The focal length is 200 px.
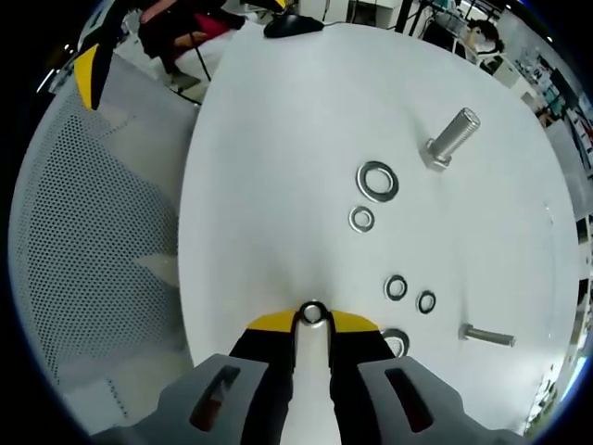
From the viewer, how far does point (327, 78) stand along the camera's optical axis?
17.3 centimetres

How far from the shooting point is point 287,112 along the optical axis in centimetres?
15.9

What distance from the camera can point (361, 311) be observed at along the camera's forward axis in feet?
0.39

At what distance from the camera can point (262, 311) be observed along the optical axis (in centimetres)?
12.0

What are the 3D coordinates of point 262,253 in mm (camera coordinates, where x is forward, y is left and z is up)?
(129, 27, -18)

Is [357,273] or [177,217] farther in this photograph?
[177,217]

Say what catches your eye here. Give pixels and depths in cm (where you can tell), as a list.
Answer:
- large bolt (451,137): 10.9 cm
- half-hidden ring (401,339)
- large washer (378,180): 14.1 cm
- grey mesh chair (92,233)
- small washer (361,219): 13.4 cm
- pinched washer (313,312): 11.8 cm

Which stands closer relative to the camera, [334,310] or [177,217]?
[334,310]

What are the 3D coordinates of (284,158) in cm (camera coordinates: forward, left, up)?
(14.6, 1.4, 5.3)

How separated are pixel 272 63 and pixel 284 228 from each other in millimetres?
216

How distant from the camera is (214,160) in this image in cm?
14.7

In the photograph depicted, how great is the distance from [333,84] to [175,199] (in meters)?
0.20

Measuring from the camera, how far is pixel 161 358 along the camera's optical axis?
109 mm

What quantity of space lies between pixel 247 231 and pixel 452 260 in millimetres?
162

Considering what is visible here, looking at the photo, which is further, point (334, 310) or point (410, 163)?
point (410, 163)

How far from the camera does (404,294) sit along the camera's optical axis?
0.395 ft

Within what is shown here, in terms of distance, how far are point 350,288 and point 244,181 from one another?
109mm

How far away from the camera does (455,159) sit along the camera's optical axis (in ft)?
0.49
